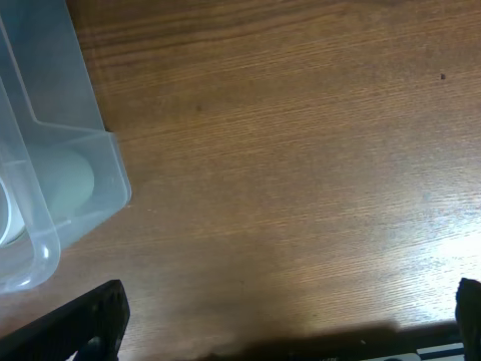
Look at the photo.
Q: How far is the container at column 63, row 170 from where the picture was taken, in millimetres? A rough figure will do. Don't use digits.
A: two hundred seventy millimetres
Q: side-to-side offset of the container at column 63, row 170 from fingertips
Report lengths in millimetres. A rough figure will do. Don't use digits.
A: one hundred eighty-six millimetres to the left
